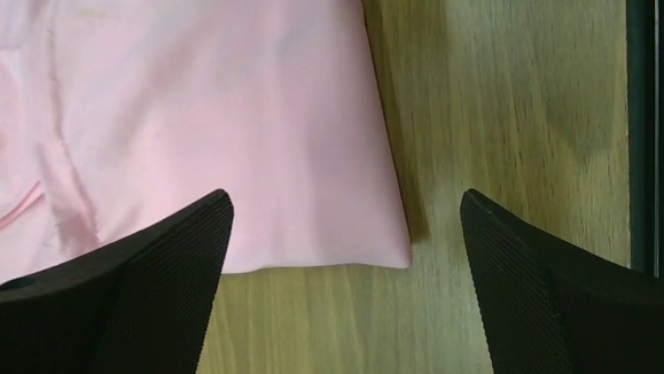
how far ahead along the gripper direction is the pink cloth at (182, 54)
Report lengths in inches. 4.2
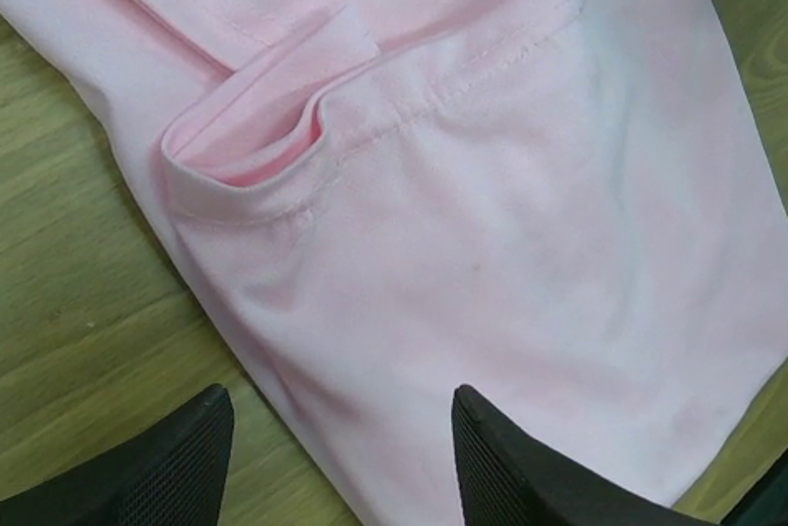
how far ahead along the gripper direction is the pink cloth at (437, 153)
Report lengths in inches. 3.4
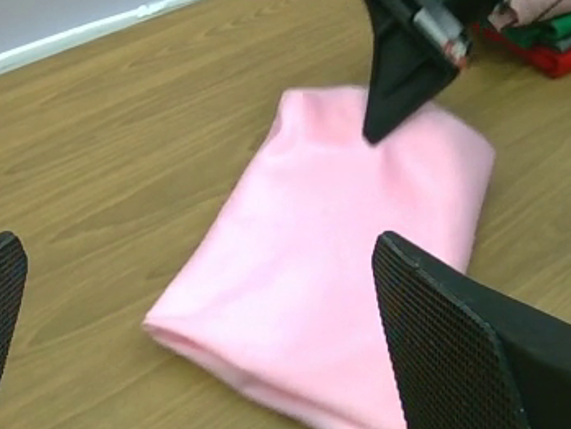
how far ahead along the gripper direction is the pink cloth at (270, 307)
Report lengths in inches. 4.8
